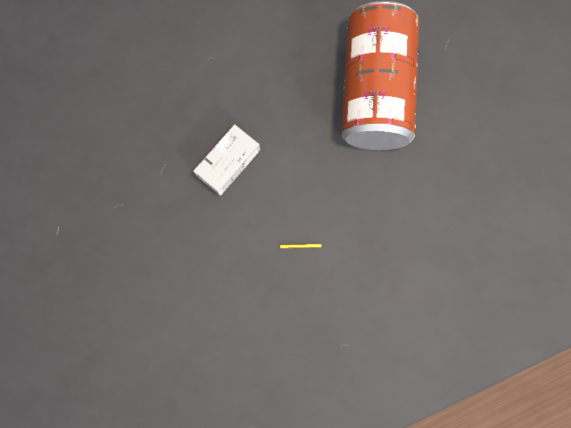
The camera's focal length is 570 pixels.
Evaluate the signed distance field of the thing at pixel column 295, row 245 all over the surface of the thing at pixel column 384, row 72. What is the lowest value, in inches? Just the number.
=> 4
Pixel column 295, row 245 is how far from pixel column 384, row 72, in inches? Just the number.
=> 7
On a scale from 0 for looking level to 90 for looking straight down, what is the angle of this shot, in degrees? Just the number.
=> 80
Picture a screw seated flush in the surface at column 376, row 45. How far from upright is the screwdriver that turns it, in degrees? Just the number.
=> 17
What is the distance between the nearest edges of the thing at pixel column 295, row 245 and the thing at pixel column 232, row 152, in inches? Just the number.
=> 3
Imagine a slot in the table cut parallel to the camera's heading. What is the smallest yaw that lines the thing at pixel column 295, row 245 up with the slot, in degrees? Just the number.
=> 89
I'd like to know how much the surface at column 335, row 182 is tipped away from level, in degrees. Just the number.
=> 0
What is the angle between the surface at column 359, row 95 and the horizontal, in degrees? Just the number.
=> 39
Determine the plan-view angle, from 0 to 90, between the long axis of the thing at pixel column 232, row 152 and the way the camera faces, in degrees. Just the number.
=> 42
